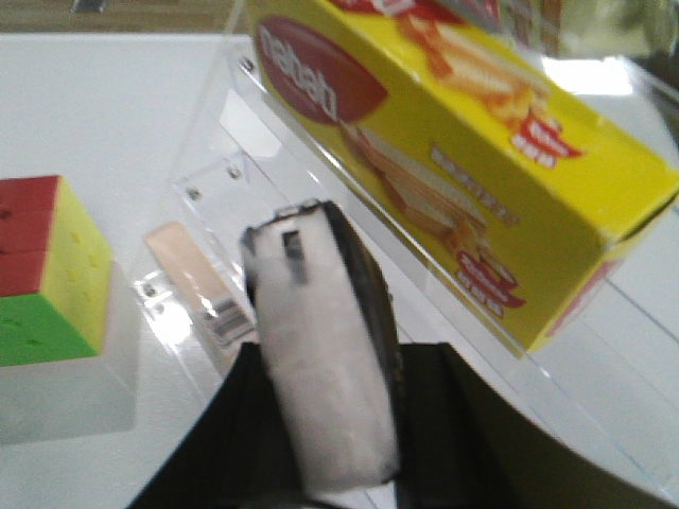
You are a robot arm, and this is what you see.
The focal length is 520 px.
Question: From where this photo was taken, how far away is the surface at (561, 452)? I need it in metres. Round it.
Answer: 0.08

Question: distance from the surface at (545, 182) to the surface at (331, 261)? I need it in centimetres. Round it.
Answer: 8

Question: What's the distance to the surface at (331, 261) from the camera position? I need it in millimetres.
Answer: 101

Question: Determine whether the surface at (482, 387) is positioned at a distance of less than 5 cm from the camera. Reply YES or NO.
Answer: NO

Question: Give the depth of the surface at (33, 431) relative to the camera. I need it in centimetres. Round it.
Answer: 34

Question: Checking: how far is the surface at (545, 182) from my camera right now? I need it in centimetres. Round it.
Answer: 15

